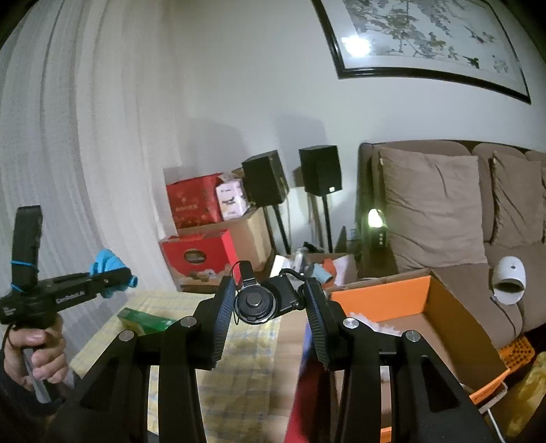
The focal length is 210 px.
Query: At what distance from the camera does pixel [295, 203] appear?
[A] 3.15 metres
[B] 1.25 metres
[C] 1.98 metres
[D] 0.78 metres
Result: [B] 1.25 metres
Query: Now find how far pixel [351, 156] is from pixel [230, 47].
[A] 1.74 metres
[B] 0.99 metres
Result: [B] 0.99 metres
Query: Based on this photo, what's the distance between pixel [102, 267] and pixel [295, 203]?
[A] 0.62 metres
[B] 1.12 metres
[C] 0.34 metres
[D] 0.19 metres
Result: [B] 1.12 metres
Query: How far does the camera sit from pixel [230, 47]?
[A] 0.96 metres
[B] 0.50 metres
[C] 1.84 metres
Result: [A] 0.96 metres
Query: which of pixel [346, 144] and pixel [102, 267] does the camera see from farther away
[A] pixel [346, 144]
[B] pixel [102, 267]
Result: [A] pixel [346, 144]
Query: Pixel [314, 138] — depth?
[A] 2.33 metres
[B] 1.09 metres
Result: [B] 1.09 metres
